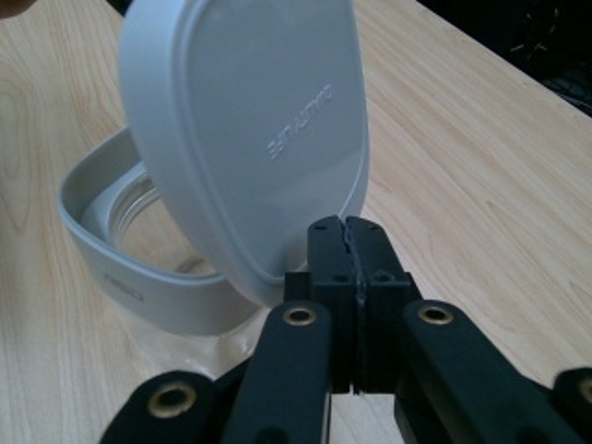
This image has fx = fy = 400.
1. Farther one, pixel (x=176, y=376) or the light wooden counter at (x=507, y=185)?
The light wooden counter at (x=507, y=185).
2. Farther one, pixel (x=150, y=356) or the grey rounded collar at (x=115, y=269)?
Pixel (x=150, y=356).
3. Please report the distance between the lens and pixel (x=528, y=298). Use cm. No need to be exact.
About 24 cm.
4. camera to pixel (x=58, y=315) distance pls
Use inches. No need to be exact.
About 8 in.
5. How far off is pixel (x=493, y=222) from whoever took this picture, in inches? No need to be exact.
About 11 in.
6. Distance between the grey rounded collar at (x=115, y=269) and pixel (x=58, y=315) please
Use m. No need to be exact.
About 0.12 m.
